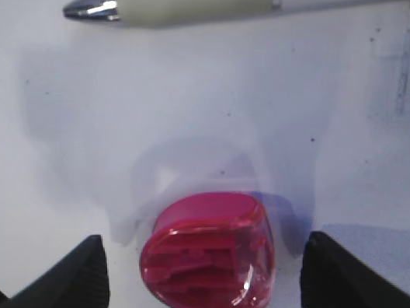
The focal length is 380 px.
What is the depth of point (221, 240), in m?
0.110
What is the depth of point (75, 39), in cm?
11.1
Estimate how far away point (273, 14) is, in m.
0.101
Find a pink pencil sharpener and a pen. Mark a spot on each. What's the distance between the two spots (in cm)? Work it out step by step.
Pink pencil sharpener: at (208, 254), depth ≈ 11.3 cm
Pen: at (189, 5), depth ≈ 9.5 cm
Gap in the image plane ≈ 6.6 cm
Depth gap = 11.3 - 9.5 = 1.8 cm
Distance = sqrt(gap in the image plane^2 + depth gap^2) = sqrt(6.6^2 + 1.8^2) = 6.8 cm
